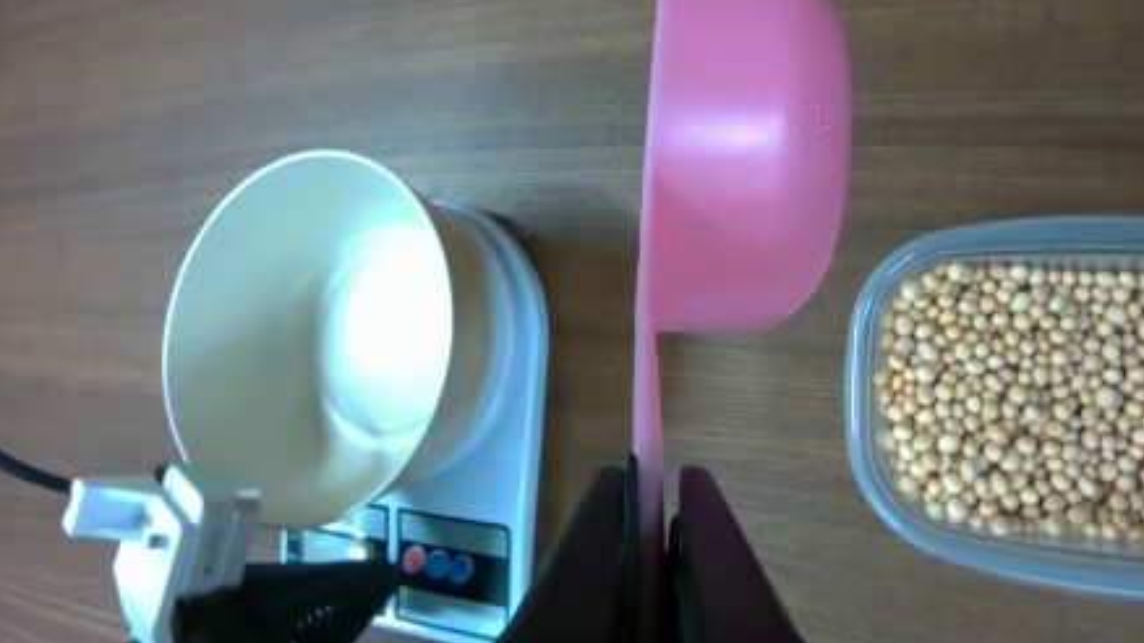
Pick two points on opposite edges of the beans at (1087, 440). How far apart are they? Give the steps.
Physical size ~ 9.2 cm
Endpoints: (1084, 535), (1095, 274)
Size in the image = sqrt((1095 - 1084)**2 + (535 - 274)**2) = 261 px
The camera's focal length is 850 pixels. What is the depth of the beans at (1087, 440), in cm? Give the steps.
Distance from the camera = focal length * physical size / size in the image = 850 * 9.2 / 261 = 30.0 cm
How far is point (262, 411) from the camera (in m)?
0.425
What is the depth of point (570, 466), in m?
0.423
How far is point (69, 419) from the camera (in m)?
0.568
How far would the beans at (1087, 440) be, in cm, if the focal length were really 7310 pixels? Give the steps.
Distance from the camera = focal length * physical size / size in the image = 7310 * 9.2 / 261 = 257.7 cm
